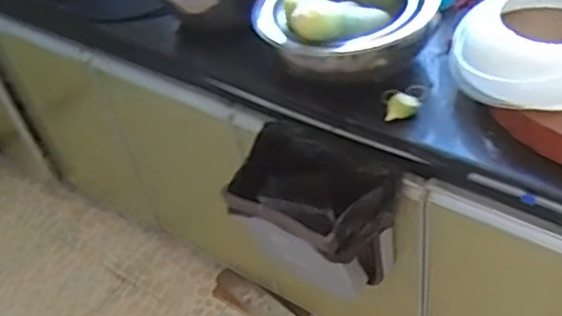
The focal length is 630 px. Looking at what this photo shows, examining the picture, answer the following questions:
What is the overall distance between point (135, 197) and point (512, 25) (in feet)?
4.047

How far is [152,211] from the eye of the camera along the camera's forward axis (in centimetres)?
177.6

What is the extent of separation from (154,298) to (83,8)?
0.723 m

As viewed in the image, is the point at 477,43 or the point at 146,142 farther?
the point at 146,142

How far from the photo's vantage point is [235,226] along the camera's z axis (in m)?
1.575

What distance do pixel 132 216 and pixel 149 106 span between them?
31.9 centimetres

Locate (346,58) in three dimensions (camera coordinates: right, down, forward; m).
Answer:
(0.097, -0.144, 0.913)

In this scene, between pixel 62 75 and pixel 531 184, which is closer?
pixel 531 184

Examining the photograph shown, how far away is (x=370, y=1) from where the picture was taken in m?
0.956

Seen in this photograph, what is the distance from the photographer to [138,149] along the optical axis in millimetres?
1759

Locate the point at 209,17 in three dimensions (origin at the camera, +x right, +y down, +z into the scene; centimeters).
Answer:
(-12.3, -24.6, 112.8)

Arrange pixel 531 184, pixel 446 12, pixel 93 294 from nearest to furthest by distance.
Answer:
pixel 531 184 < pixel 446 12 < pixel 93 294

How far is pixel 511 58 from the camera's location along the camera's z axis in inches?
31.15

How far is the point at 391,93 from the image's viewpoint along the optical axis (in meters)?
0.883

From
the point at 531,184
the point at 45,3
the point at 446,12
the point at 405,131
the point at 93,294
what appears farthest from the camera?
the point at 93,294

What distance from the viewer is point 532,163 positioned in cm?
78.2

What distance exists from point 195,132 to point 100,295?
47.9 centimetres

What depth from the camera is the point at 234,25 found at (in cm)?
110.8

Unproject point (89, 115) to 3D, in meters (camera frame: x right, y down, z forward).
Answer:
(-0.519, -0.117, 1.788)

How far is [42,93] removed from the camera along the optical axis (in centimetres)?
174.4

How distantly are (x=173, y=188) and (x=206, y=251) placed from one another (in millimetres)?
193

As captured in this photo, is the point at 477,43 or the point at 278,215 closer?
the point at 477,43

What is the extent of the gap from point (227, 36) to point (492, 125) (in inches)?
20.52
